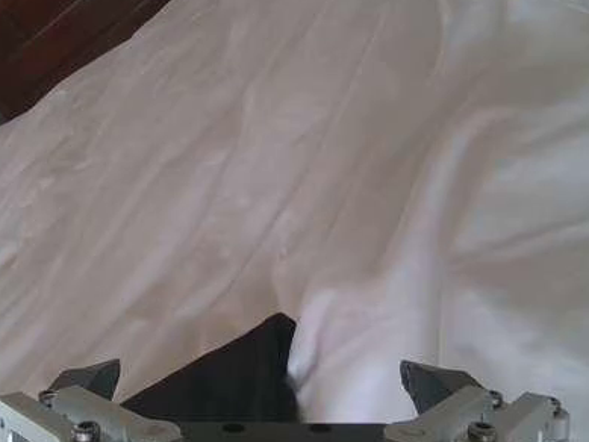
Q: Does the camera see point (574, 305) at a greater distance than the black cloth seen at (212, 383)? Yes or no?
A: no
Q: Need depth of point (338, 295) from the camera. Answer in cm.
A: approx. 36.2 centimeters
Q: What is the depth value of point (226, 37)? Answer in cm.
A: approx. 91.2 centimeters
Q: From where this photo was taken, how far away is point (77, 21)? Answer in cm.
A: approx. 283.5 centimeters
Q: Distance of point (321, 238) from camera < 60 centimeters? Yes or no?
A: yes
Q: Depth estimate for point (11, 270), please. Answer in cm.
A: approx. 72.7 centimeters
